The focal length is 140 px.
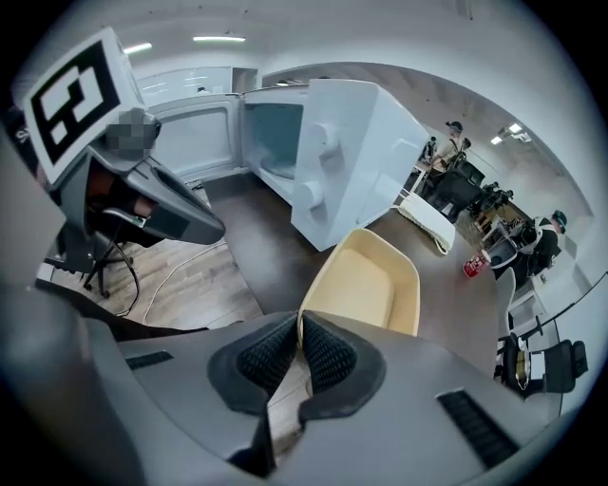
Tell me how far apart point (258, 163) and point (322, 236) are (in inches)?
13.21

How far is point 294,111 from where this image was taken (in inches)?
16.11

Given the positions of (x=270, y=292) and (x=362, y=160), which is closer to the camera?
(x=362, y=160)

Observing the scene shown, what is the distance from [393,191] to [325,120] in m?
0.245

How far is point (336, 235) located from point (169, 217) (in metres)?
0.222

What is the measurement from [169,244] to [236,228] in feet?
4.204

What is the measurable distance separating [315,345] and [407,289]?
146 mm

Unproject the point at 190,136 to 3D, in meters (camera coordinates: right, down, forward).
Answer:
(-0.315, -0.295, 0.288)

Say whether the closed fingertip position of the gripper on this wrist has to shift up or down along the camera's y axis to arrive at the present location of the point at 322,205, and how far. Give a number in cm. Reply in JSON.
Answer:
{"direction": "up", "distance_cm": 10.4}

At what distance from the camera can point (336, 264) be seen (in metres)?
0.173

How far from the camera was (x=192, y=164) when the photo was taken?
0.345 m

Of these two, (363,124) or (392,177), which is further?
(392,177)

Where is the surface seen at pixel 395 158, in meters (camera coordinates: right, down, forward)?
(0.148, -0.130, 0.185)

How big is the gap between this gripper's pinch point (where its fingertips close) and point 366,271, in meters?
0.120

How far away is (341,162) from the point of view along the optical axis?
0.148 metres

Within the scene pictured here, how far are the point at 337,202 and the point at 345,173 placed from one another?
0.040m

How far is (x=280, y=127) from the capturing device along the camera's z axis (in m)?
0.437

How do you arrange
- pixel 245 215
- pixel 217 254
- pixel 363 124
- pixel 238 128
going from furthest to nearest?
pixel 217 254
pixel 238 128
pixel 245 215
pixel 363 124

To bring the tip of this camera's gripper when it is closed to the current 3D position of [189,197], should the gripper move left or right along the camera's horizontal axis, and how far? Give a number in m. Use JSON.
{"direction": "left", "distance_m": 0.110}

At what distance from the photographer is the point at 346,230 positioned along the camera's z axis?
253mm

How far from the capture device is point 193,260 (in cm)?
98.1

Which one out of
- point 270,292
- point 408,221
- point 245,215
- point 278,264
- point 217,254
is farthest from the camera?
point 217,254

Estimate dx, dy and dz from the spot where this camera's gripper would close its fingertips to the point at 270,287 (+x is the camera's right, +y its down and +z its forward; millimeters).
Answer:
(-43, 19, 108)

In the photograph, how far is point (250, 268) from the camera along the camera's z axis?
23.1 centimetres

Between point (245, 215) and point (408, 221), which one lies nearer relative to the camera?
point (245, 215)

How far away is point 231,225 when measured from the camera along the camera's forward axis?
28.7 centimetres

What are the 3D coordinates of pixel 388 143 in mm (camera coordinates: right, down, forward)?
(107, -122, 144)
